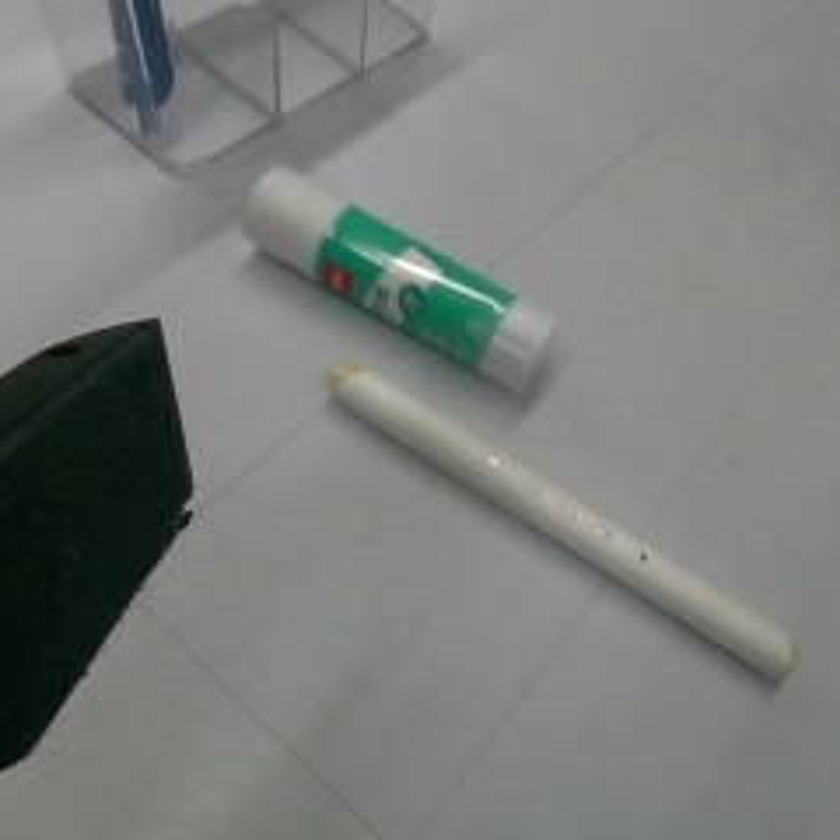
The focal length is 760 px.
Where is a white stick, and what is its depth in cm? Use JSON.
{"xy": [369, 397], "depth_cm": 21.1}
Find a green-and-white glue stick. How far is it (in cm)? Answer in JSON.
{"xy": [309, 229], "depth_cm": 21.9}
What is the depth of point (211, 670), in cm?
17.7
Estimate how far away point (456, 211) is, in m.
0.264
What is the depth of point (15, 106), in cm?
24.6
